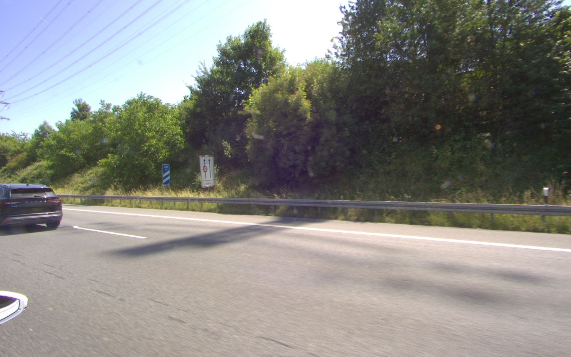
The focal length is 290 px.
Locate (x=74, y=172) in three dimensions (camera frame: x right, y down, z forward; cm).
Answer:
(-2839, -143, 3917)

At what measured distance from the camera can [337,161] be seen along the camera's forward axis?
57.2 feet

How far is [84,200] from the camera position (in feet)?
83.9

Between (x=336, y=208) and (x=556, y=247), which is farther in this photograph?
(x=336, y=208)

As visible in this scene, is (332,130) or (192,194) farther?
(192,194)

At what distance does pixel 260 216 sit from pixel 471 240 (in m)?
9.02

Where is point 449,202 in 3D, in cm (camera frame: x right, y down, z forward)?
(738, 78, 1314)

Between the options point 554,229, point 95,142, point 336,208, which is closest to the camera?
point 554,229

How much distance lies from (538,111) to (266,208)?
14902 mm

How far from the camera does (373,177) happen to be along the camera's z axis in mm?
17193

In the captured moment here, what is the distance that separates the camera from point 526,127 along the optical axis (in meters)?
16.0

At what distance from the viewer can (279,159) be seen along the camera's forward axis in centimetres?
1866

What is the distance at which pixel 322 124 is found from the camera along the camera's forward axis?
708 inches

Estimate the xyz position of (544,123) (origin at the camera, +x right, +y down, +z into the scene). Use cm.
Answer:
(1257, -281, 1420)

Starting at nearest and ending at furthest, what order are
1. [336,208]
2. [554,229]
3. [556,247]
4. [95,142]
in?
1. [556,247]
2. [554,229]
3. [336,208]
4. [95,142]

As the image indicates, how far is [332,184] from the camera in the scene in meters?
18.2

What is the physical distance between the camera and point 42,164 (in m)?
44.8

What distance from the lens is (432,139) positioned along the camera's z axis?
57.4 ft

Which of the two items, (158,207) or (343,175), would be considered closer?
(343,175)

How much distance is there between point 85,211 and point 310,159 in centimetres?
1399

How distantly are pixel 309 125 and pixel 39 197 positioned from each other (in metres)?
13.0

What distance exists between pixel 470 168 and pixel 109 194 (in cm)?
2991

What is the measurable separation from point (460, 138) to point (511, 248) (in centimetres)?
1131
